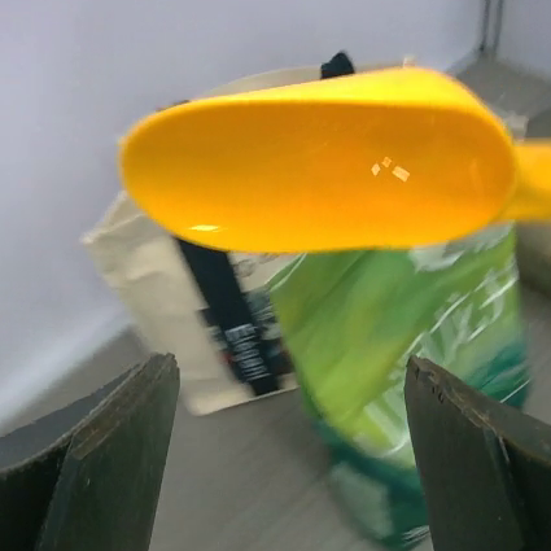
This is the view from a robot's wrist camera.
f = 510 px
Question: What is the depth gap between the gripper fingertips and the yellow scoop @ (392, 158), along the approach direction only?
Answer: Counting only the direction the gripper points, the yellow scoop @ (392, 158) is ahead of the jaw tips by 56 mm.

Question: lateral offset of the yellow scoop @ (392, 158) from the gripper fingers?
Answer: Relative to the jaws, the side-to-side position of the yellow scoop @ (392, 158) is 32 mm right.

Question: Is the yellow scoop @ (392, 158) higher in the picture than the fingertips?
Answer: Yes.

